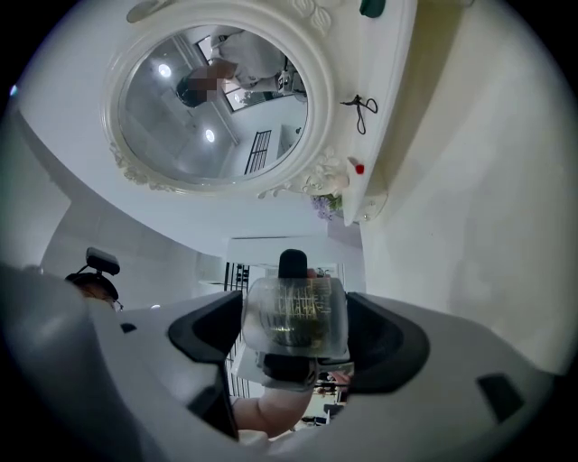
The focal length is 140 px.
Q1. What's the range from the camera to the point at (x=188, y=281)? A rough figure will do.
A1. 3.30 m

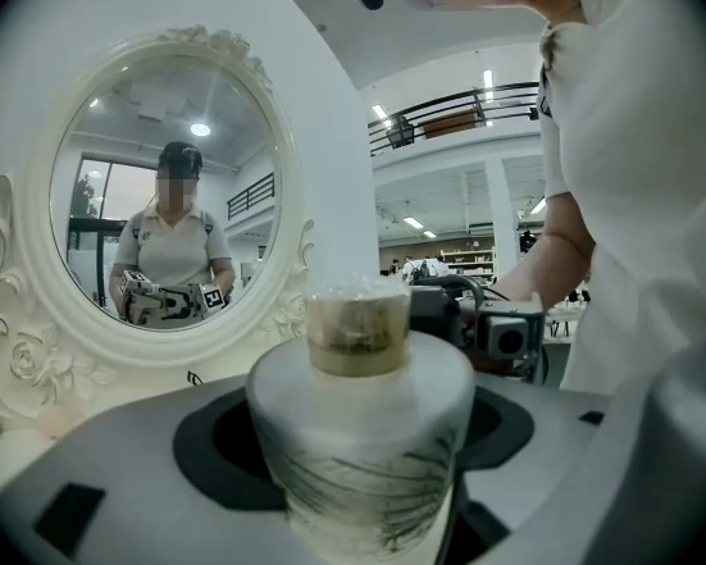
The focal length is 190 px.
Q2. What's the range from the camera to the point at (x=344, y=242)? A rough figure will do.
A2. 0.65 m

